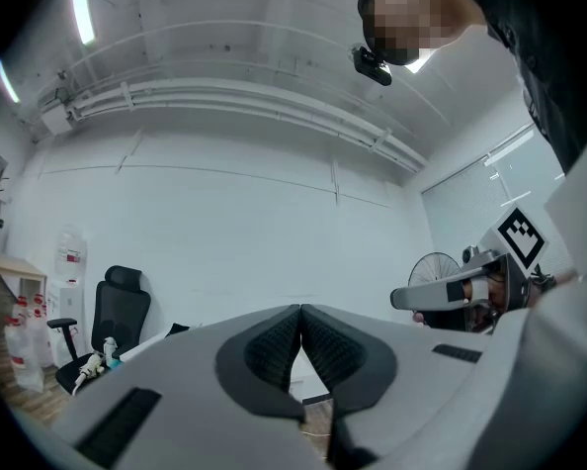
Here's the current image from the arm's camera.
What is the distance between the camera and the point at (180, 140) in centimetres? 128
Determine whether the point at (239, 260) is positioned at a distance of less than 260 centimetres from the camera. Yep
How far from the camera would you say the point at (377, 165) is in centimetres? 206
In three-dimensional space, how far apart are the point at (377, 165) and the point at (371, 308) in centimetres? 207
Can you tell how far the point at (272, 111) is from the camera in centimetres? 124
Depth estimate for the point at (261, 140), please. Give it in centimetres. 157
